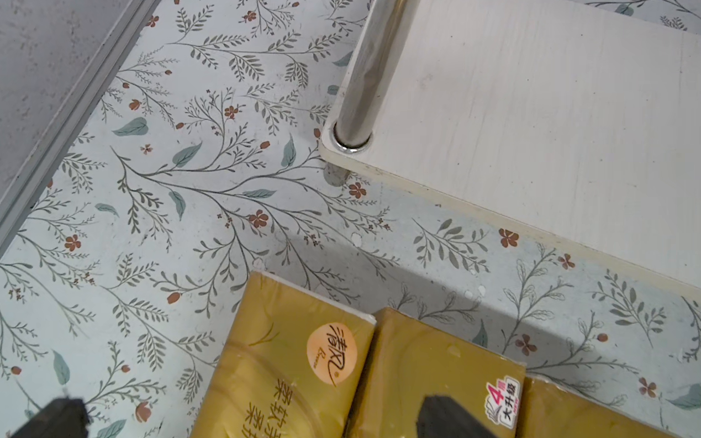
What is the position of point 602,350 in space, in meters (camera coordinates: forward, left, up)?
(0.332, -0.179, -0.090)

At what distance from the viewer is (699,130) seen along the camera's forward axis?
32.5cm

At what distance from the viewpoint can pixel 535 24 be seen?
335 millimetres

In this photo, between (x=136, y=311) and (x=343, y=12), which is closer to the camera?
(x=136, y=311)

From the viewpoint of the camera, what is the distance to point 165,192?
30.1 centimetres

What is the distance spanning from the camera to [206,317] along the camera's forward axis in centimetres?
27.9

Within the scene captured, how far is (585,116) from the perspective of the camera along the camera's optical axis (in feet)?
1.028

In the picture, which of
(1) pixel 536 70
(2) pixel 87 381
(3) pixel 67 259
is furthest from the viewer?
(1) pixel 536 70

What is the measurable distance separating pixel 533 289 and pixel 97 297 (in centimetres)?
34.9

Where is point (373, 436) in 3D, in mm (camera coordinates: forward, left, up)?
(212, -10, -110)

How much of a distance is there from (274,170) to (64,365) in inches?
8.80

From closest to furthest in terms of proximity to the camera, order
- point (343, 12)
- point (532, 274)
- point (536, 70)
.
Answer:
point (536, 70)
point (532, 274)
point (343, 12)

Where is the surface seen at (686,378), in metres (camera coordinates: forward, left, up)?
(0.337, -0.232, -0.106)

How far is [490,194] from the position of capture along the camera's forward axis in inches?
11.04

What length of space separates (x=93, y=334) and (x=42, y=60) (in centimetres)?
26.3

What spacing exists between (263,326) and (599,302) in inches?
10.59

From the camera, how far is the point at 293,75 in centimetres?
36.0

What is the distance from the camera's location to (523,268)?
341 millimetres

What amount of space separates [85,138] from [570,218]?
0.390 m

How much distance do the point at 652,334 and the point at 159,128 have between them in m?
0.428

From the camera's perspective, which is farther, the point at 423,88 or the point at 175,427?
the point at 423,88

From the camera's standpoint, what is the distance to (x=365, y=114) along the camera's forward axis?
0.787 feet

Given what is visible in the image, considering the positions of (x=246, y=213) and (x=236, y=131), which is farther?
(x=236, y=131)
